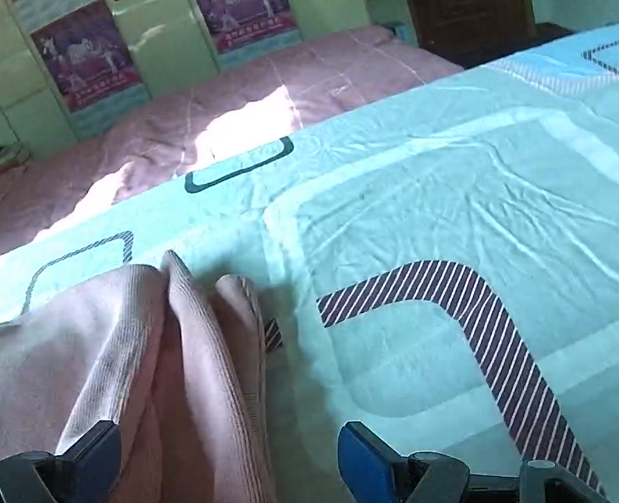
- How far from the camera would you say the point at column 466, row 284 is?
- about 10.5 inches
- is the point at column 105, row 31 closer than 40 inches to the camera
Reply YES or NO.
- NO
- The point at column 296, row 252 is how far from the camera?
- about 13.0 inches
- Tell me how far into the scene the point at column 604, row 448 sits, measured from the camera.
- about 6.8 inches
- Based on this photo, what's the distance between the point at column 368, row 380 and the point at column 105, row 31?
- about 91.6 inches
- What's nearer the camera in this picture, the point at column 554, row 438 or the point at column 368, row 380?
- the point at column 554, row 438
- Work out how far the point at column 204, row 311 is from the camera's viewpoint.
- about 10.1 inches
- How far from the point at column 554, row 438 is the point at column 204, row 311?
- about 6.9 inches
